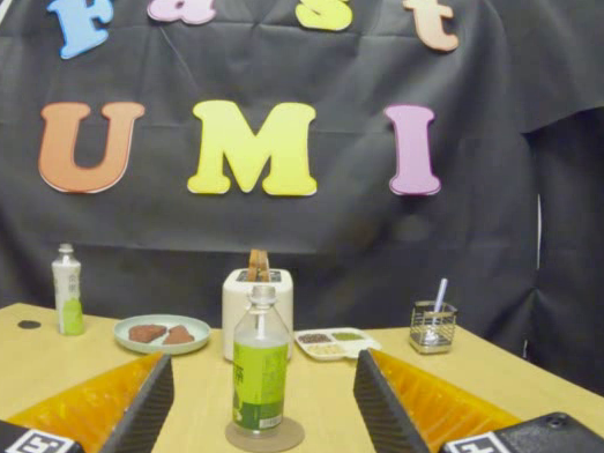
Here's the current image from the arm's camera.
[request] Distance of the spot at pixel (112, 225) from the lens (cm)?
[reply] The image puts the spot at pixel (112, 225) at a depth of 85.3 cm.
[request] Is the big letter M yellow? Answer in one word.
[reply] Yes
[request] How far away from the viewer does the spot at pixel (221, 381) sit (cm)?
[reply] The camera depth at the spot at pixel (221, 381) is 49.9 cm.
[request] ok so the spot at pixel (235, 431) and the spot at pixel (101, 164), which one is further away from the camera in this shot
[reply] As for the spot at pixel (235, 431) and the spot at pixel (101, 164), the farther away is the spot at pixel (101, 164).
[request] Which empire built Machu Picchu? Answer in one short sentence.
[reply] The Inca Empire built Machu Picchu.
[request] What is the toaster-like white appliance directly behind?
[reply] The white appliance is behind the nearer bottle with a green label.
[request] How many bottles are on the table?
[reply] Two bottles.
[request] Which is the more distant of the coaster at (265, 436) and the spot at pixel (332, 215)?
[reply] Of the coaster at (265, 436) and the spot at pixel (332, 215), the one sitting further away is the spot at pixel (332, 215).
